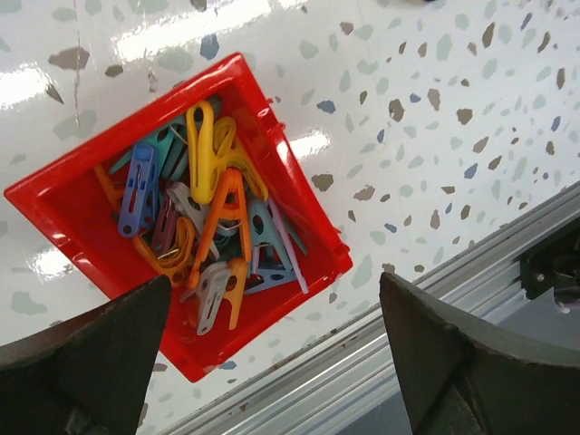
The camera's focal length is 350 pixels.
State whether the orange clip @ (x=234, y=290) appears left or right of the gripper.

left

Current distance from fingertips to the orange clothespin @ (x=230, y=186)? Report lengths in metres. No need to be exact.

0.08

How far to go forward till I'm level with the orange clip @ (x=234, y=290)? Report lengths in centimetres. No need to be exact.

4

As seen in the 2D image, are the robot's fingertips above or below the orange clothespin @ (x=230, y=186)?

below

